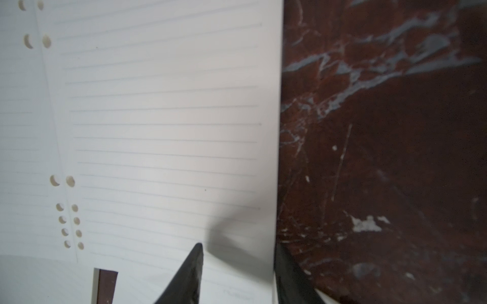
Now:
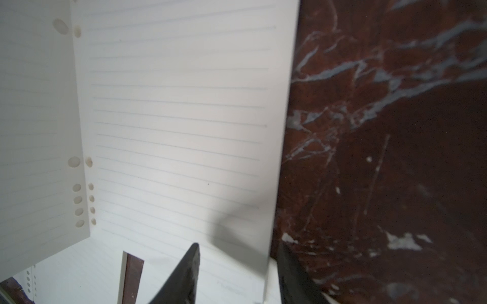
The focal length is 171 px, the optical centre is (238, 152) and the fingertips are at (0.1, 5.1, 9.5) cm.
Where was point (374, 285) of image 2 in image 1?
[341, 267]
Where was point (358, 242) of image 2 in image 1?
[327, 227]
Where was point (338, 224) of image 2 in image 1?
[309, 211]
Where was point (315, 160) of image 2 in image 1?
[286, 151]
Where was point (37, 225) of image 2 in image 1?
out of view
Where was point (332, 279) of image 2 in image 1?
[305, 265]
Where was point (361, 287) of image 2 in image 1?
[330, 270]
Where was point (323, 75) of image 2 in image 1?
[291, 67]
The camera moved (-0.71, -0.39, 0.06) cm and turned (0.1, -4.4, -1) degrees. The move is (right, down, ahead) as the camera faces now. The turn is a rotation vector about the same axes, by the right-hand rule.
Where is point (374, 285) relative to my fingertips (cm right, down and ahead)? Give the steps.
In image 1: (341, 267)
Lens distortion: small
Corrected for the turn = (341, 267) rotated by (-0.1, 4.4, 1) degrees = (358, 275)
Shift in x = 358 - 374 = -16 px
Pixels from centre = 358 - 238 = 120 px
Depth = (focal length × move right - pixels from centre × move ahead) / shift = (171 × (-0.71) - 120 × 0.06) / (-16) = (-121.41 - 7.2) / (-16) = -128.61 / (-16) = 8.0 cm
Right of the camera ≈ 6.4 cm
Down from the camera ≈ 5.8 cm
Offset = (right, down, depth) - fingertips = (6.4, 5.8, 8.0) - (0.1, 5.1, 9.5) = (6.3, 0.7, -1.5) cm
Between the fingers? no
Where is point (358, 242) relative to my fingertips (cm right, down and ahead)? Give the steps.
In image 1: (327, 227)
Lens distortion: small
Corrected for the turn = (327, 227) rotated by (-0.1, 4.4, 1) degrees = (343, 232)
Shift in x = 343 - 358 = -15 px
Pixels from centre = 343 - 238 = 105 px
Depth = (focal length × move right - pixels from centre × move ahead) / shift = (171 × (-0.71) - 105 × 0.06) / (-15) = (-121.41 - 6.3) / (-15) = -127.71 / (-15) = 8.5 cm
Right of the camera ≈ 6.0 cm
Down from the camera ≈ 4.2 cm
Offset = (right, down, depth) - fingertips = (6.0, 4.2, 8.5) - (0.1, 5.1, 9.5) = (5.9, -0.9, -1.0) cm
Between the fingers? no
